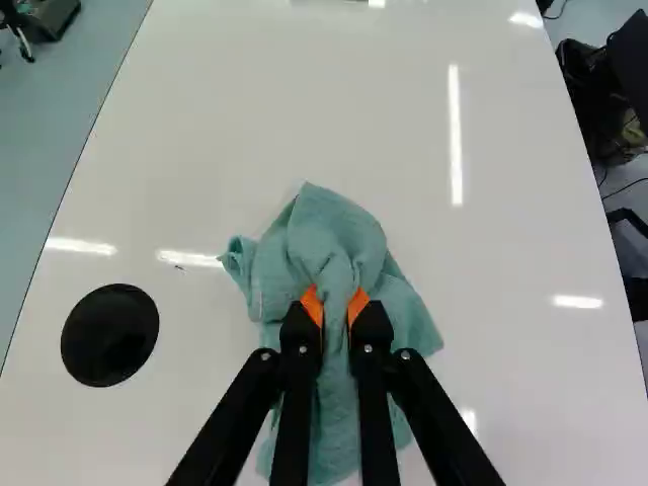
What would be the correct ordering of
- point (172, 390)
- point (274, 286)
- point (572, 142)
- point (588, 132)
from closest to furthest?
1. point (274, 286)
2. point (172, 390)
3. point (572, 142)
4. point (588, 132)

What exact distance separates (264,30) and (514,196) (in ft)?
1.278

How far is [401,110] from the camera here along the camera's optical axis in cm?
29.6

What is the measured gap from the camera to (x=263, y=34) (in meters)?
0.326

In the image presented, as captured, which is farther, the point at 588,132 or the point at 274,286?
the point at 588,132

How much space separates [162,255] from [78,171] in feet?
0.495

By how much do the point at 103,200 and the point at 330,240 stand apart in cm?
25.4

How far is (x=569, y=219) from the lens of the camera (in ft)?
0.861

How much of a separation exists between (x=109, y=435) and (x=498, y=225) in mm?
411

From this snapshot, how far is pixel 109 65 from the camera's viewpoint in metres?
1.220

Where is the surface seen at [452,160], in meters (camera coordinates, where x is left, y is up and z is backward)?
(-0.137, 0.107, -0.278)

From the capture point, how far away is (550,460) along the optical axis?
198mm

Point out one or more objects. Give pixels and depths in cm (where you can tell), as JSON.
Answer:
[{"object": "crumpled towel", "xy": [338, 237]}, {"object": "white tabletop", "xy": [406, 123], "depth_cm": 29.1}]

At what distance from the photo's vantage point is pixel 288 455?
0.083 meters

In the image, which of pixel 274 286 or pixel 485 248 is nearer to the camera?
pixel 274 286

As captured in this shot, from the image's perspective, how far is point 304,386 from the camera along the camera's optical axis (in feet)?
0.352

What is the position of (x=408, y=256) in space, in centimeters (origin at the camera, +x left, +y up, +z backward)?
(-7.6, -0.3, -24.5)

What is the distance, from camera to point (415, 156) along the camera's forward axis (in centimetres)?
27.8
